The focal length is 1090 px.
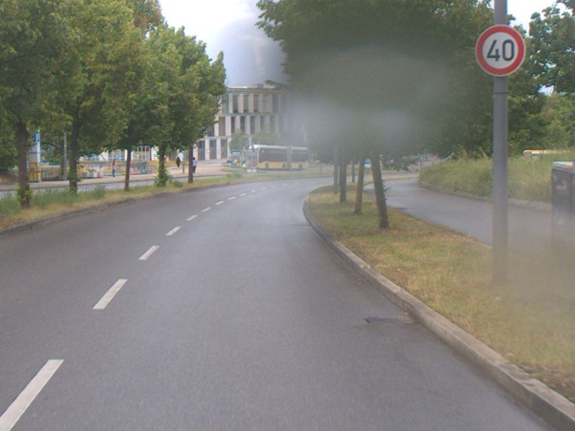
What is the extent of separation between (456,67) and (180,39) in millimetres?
37749

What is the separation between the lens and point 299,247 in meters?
20.6

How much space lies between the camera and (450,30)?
21.9m

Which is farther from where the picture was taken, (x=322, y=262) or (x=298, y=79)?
(x=298, y=79)

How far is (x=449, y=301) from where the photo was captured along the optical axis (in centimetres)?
1171

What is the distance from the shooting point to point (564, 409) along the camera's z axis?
6.72m

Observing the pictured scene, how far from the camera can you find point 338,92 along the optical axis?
78.5 feet

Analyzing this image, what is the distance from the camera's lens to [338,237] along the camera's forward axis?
22.2 m

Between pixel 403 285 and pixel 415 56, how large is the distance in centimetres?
863

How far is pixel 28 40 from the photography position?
2265 centimetres

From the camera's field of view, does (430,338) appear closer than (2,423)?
No

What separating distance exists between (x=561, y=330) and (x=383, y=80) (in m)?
13.3

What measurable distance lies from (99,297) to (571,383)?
6.62 meters

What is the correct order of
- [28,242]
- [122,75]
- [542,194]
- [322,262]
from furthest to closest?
[122,75]
[542,194]
[28,242]
[322,262]

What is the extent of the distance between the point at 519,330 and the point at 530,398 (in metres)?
2.68

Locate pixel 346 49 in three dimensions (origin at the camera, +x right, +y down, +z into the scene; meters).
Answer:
(1.17, -3.18, 21.85)

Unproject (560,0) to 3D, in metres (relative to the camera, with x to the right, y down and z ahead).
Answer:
(9.93, -7.47, 39.76)

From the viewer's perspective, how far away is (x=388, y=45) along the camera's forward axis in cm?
2130

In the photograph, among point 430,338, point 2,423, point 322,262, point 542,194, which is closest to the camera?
point 2,423

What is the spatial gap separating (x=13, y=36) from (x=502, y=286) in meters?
12.9

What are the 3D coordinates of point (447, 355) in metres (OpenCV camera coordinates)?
(1.31, 1.09, 9.09)

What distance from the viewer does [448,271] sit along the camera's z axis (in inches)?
609

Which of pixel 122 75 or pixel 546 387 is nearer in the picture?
pixel 546 387
